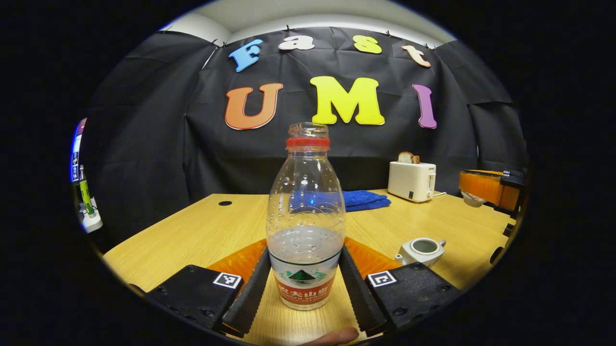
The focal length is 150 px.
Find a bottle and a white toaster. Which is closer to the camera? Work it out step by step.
Bottle: pixel (304, 222), depth ≈ 9.3 cm
White toaster: pixel (411, 176), depth ≈ 47.8 cm
Comparison: 9.3 < 47.8
Closer to the camera: bottle
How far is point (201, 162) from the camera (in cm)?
63.6
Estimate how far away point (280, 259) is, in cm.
9.4
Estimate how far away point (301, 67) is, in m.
0.583
